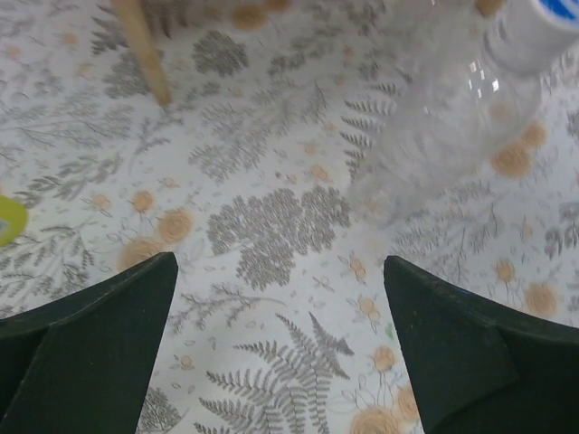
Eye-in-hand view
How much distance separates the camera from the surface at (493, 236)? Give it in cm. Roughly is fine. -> 33 centimetres
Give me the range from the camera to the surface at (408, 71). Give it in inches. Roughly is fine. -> 15 inches
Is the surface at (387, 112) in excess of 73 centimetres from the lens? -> no
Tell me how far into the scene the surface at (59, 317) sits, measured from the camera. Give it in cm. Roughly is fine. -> 8 centimetres
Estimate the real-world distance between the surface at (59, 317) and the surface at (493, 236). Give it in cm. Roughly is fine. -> 35 centimetres
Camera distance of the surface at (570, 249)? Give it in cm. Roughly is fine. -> 33 centimetres
